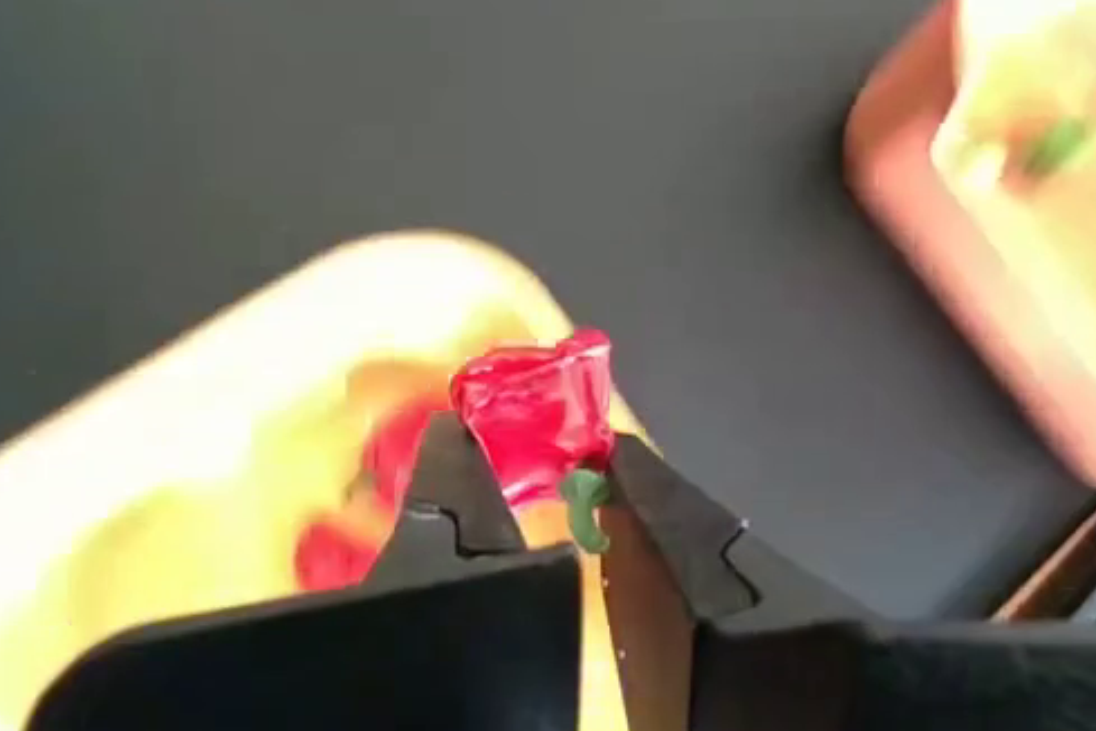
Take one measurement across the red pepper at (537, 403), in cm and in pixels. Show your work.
Actual size ~ 2.1 cm
Endpoints: (526, 349), (557, 491)
Size in pixels = sqrt((557 - 526)**2 + (491 - 349)**2) = 145 px
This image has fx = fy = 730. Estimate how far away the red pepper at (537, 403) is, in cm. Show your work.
Depth = focal length * actual size / size in pixels = 730 * 2.1 / 145 = 10.6 cm
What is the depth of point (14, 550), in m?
0.15
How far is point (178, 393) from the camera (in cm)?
16.9
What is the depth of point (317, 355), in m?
0.19
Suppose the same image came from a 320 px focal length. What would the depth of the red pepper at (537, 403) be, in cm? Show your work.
Depth = focal length * actual size / size in pixels = 320 * 2.1 / 145 = 4.6 cm
